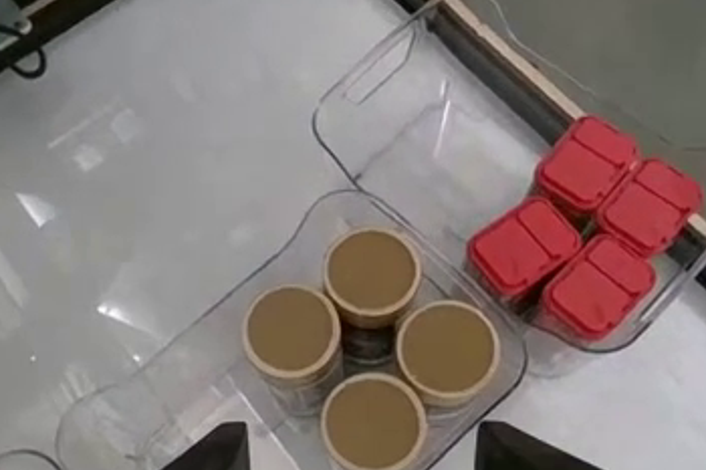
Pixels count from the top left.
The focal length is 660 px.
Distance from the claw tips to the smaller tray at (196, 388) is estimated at 40.1 cm.
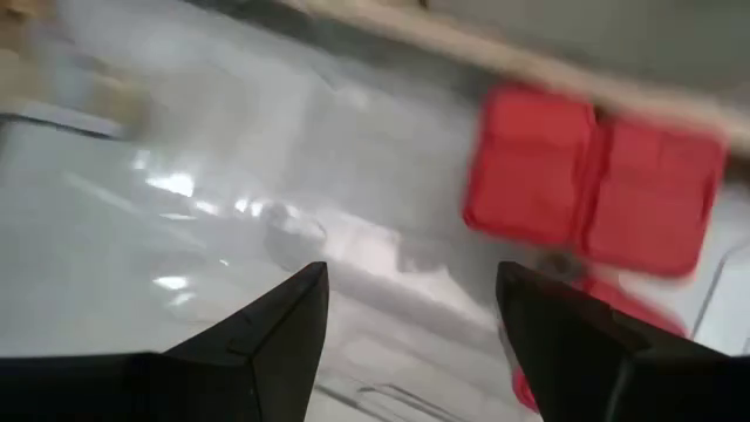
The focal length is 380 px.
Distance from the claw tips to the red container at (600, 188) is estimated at 10.0 cm.
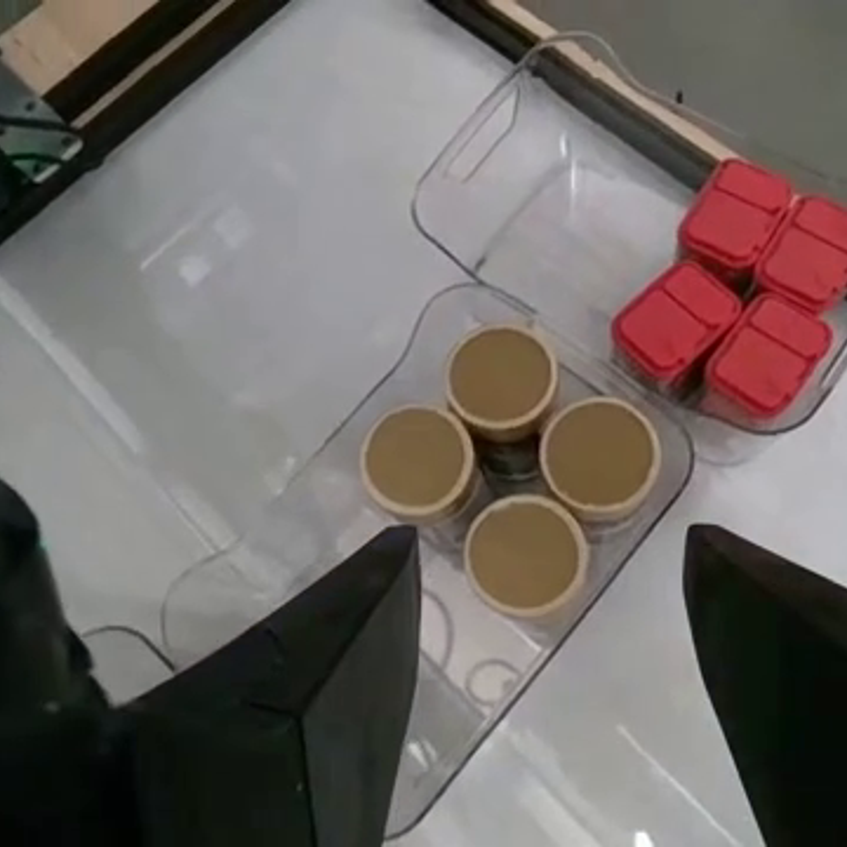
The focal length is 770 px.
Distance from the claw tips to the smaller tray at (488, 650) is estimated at 37.2 cm.
